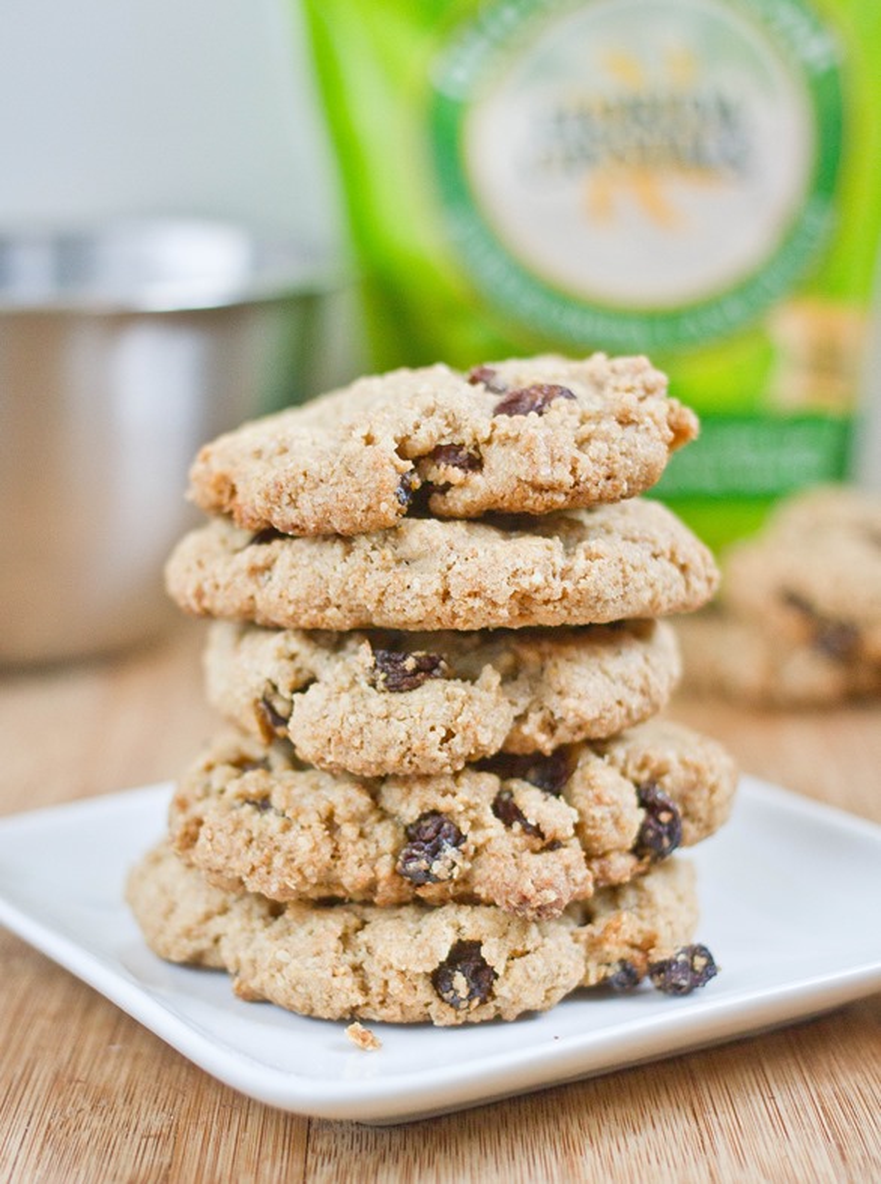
> Compute the real length of the raisin at 532,768.
A) 2.3cm
B) 1.3cm
B
> Compute the real length of the top cookie at 448,444.
A) 6.6cm
B) 3.5cm
A
> Compute the real length of the bottom cookie at 420,948.
A) 7.4cm
B) 0.7cm
C) 3.4cm
D) 1.6cm
A
> How far back from the lens is the raisin at 532,768?
A) 32.7cm
B) 18.1cm
C) 59.0cm
D) 10.0cm
A
> Checking: how far is the bottom cookie at 420,948 from my camera right now?
A) 4.7cm
B) 8.9cm
C) 31.3cm
D) 16.7cm
C
